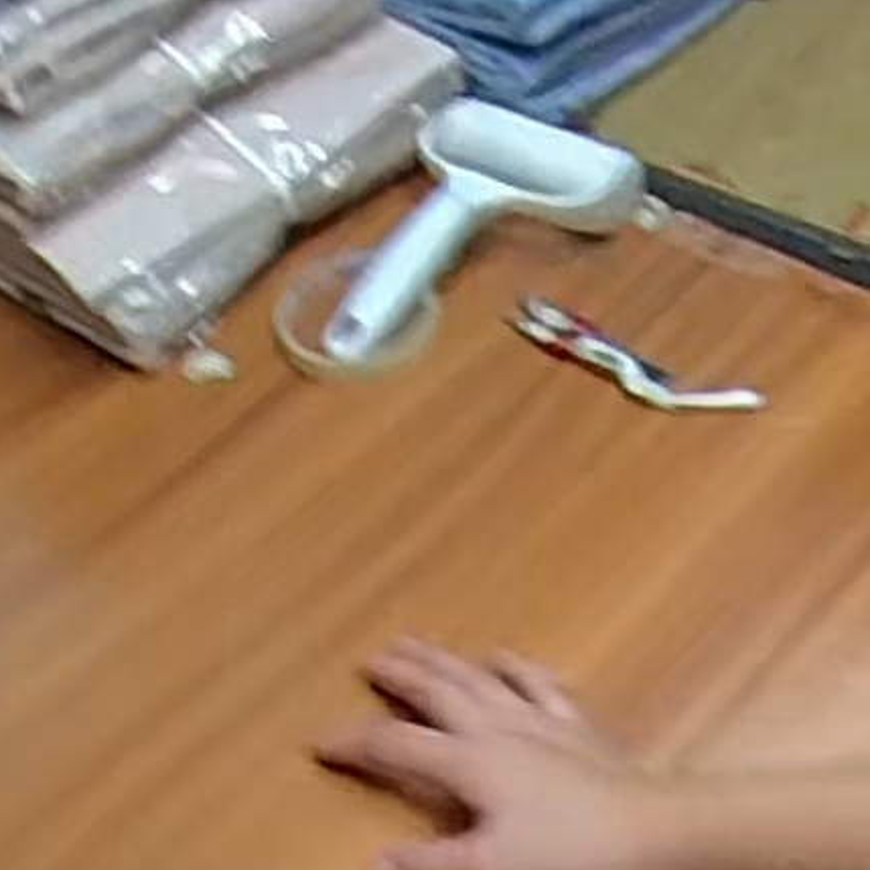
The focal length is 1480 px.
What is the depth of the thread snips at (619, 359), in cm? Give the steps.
Edge pixels: (516, 310), (753, 411)
Physical span ≈ 12.3 cm
Span in the image = √((753 − 516)² + (411 − 310)²) = 258 px
Depth = focal length × physical span / span in the image = 1480 × 12.3 / 258 = 70.6 cm
